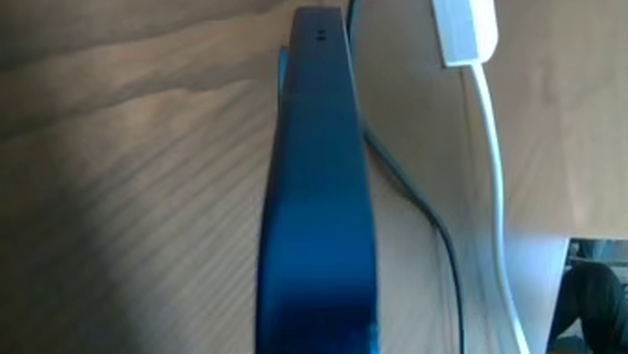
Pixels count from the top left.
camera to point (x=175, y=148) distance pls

17 centimetres

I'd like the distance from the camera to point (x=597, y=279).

201 centimetres

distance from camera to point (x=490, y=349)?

46 centimetres

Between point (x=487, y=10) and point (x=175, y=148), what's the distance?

28 centimetres

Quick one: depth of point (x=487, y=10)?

39 centimetres

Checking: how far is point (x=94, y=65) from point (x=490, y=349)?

40 centimetres

